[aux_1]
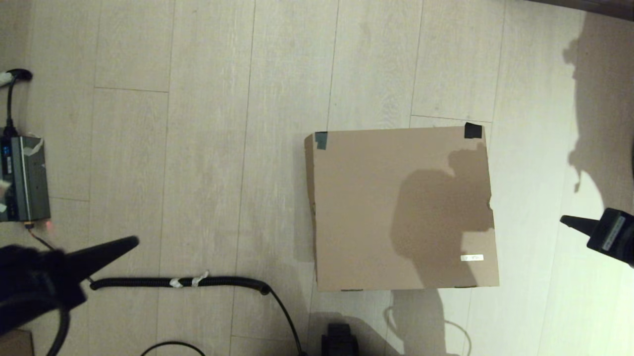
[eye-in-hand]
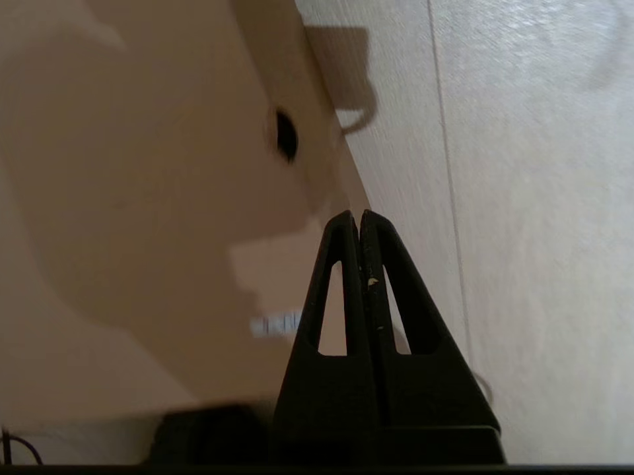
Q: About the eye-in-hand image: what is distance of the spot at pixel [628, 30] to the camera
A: Estimated at 27.4 centimeters.
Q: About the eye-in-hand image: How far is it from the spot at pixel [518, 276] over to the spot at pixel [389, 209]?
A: They're about 14.3 centimeters apart.
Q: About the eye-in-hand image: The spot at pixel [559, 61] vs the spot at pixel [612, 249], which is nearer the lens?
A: It looks like the spot at pixel [559, 61] is nearer.
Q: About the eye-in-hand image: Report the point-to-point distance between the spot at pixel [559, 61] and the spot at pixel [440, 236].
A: Just about 16.6 centimeters.
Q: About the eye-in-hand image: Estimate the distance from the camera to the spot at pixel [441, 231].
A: Around 38.7 centimeters.
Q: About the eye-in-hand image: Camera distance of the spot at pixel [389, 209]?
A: Its depth is about 38.3 centimeters.
